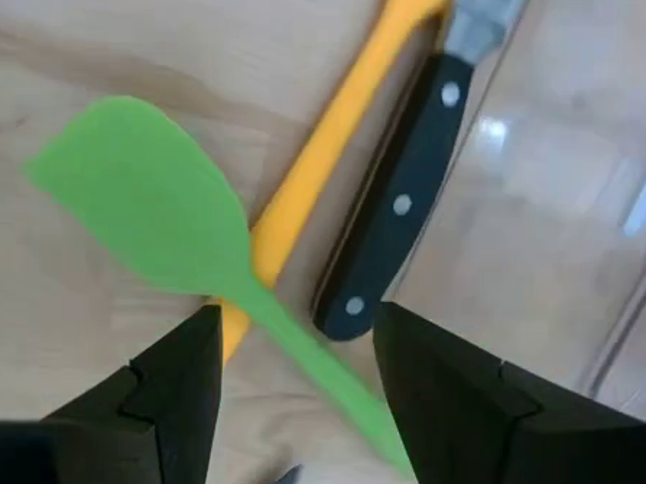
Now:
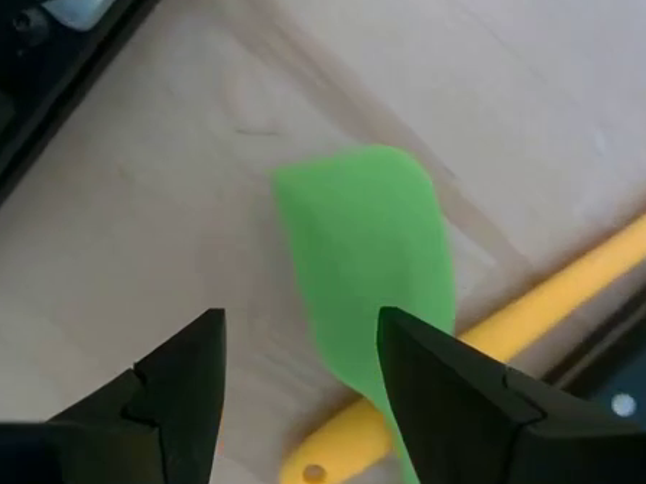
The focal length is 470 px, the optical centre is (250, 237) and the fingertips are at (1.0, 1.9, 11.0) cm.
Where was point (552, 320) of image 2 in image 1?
[333, 159]
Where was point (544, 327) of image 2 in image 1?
[329, 169]
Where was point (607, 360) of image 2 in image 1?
[382, 171]
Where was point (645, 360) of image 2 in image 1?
[407, 158]
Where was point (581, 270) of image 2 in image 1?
[339, 107]
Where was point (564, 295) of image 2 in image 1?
[334, 134]
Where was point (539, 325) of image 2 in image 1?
[325, 169]
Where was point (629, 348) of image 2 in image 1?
[396, 155]
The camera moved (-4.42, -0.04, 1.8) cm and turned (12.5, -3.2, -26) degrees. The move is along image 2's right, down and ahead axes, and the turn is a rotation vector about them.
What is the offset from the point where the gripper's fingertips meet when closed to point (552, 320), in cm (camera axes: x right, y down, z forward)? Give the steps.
Match in image 1: (333, 159)
Lens distortion: small
Without the rotation = (333, 159) rotated by (-12.5, 3.2, 26) degrees = (362, 309)
Parallax in x = 362 - 552 = -190 px
Pixels from centre = 362 - 250 = 112 px
Depth = (focal length * move right - pixels from centre * move ahead) / parallax = (470 * (-4.42) - 112 * 1.8) / (-190) = (-2077.4 - 201.6) / (-190) = -2279 / (-190) = 12.0 cm
Right of the camera = (x - centre x) * depth / focal length = (552 - 250) * 12.0 / 470 = 7.7 cm
Down from the camera = (y - centre y) * depth / focal length = (320 - 237) * 12.0 / 470 = 2.1 cm
Offset = (right, down, depth) - fingertips = (7.7, 2.1, 12.0) - (1.0, 1.9, 11.0) = (6.7, 0.2, 1.0) cm
Between the fingers? no
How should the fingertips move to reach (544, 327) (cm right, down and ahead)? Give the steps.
Match in image 1: (329, 169)
Lens distortion: small
Without the rotation = (329, 169) rotated by (-12.5, 3.2, 26) degrees = (355, 316)
Parallax in x = 355 - 544 = -189 px
Pixels from centre = 355 - 250 = 105 px
Depth = (focal length * move right - pixels from centre * move ahead) / parallax = (470 * (-4.42) - 105 * 1.8) / (-189) = (-2077.4 - 189) / (-189) = -2266.4 / (-189) = 12.0 cm
Right of the camera = (x - centre x) * depth / focal length = (544 - 250) * 12.0 / 470 = 7.5 cm
Down from the camera = (y - centre y) * depth / focal length = (327 - 237) * 12.0 / 470 = 2.3 cm
Offset = (right, down, depth) - fingertips = (7.5, 2.3, 12.0) - (1.0, 1.9, 11.0) = (6.5, 0.4, 1.0) cm
Between the fingers? no
